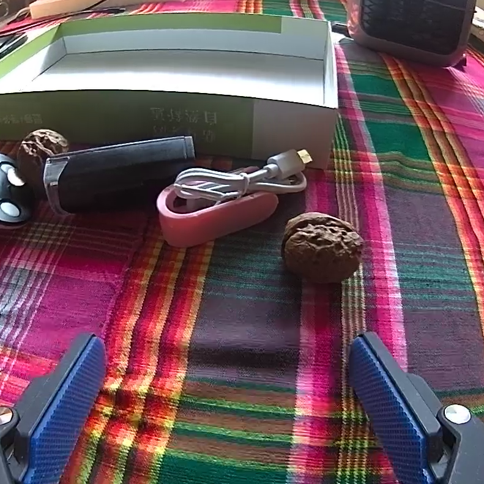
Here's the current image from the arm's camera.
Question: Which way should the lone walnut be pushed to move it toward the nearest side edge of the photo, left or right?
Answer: Right

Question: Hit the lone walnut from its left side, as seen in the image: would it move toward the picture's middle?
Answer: No

